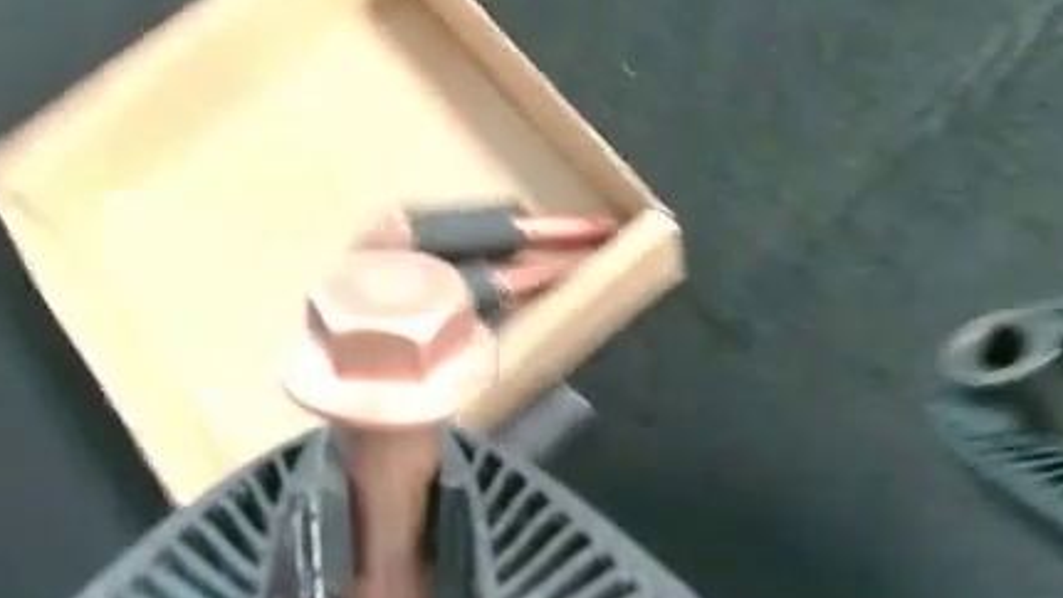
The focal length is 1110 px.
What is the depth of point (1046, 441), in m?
0.204
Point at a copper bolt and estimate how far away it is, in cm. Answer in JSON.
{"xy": [396, 347], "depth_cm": 11.5}
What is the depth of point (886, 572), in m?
0.297
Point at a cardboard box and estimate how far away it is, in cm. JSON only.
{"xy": [179, 198], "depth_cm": 40.7}
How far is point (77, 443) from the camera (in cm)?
37.8
